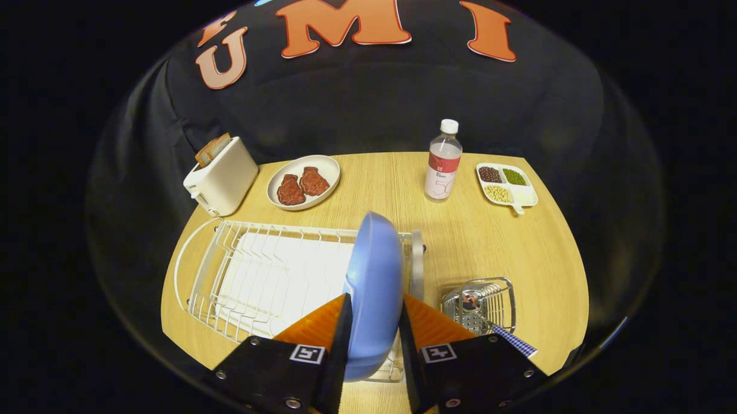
Is there a bottle in this image? Write 1 for yes and 0 for no.
1
Find a white dish rack. Give the pixel, then the depth in millimeters. Answer absent if you can't see it.
column 253, row 274, 304 millimeters
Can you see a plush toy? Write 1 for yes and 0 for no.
0
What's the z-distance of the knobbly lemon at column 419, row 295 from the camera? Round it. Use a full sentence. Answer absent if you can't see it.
absent
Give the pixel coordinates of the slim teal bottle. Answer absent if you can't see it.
absent
Where in the image do you see a blue plate, and how far from the camera (in millimeters)? Answer absent if you can't see it.
column 375, row 287, 102 millimeters
